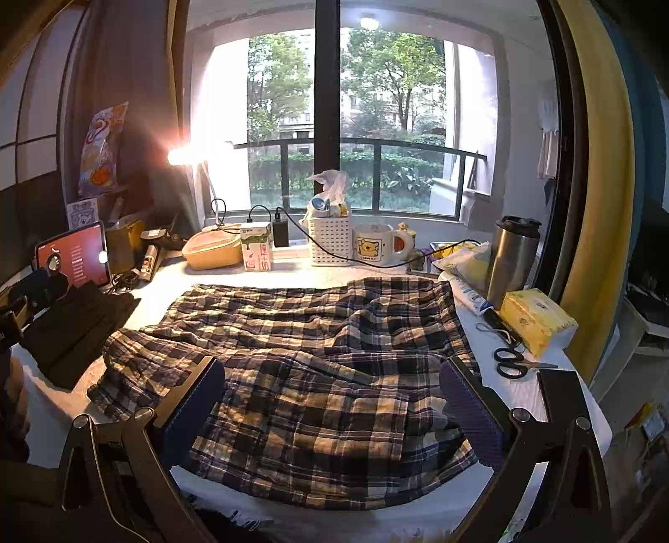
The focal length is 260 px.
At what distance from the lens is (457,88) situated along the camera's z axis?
1.842 metres

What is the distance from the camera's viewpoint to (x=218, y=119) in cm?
165.4

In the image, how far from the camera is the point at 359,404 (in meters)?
0.218

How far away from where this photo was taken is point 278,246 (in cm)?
63.3

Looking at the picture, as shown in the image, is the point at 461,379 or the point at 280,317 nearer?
the point at 461,379

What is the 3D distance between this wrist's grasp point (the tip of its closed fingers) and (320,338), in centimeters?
23.3

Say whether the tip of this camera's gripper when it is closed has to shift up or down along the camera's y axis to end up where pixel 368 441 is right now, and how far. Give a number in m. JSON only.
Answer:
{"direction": "down", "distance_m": 0.093}

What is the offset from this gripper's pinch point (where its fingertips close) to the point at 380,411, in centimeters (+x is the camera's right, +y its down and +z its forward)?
(4.1, 7.5, 7.8)

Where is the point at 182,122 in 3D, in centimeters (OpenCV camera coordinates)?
(-39.3, -42.6, 48.5)

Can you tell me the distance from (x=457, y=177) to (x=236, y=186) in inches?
77.54

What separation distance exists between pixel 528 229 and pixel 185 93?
0.847 metres

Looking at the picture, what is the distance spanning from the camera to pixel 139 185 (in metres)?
0.536

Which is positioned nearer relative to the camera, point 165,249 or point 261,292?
point 261,292

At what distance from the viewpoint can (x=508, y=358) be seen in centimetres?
28.9

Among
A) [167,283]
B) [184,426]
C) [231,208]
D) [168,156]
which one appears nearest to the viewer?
[184,426]

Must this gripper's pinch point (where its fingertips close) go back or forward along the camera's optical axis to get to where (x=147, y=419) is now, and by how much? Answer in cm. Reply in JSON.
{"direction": "back", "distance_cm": 7.3}

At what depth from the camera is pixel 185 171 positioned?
0.537 metres

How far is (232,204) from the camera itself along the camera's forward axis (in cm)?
214.9

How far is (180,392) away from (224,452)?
0.163 metres

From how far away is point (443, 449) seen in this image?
7.24 inches

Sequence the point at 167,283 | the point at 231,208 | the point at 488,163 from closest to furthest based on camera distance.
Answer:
the point at 167,283 → the point at 488,163 → the point at 231,208

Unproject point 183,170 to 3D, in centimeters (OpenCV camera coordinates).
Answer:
(-38.5, -29.7, 53.3)

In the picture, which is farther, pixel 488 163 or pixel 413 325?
pixel 488 163

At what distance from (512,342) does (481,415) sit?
0.329 meters

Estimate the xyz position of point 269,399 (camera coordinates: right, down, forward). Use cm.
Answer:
(-6.0, 10.8, 22.5)

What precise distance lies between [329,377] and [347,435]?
68 mm

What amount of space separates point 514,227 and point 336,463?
40.8cm
